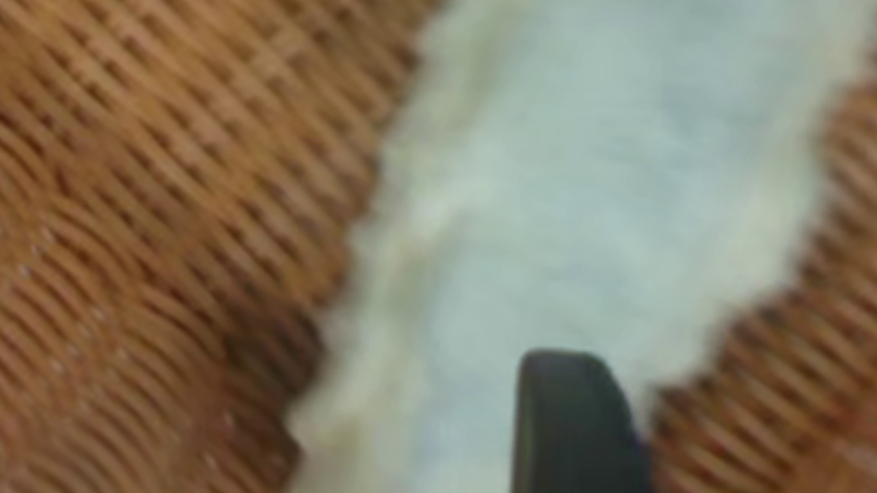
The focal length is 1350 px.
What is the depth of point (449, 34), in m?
0.21
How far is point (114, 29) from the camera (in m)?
0.25
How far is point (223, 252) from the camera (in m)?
0.25
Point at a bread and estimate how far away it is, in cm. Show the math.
Pixel: (631, 105)
Endpoints: (389, 131), (796, 274)
Span in the image = √((796 − 389)² + (274 − 131)²) = 431 px
True span ≈ 6.4 cm
Depth = focal length × true span ÷ span in the image = 1350 × 6.4 ÷ 431 = 20.0 cm
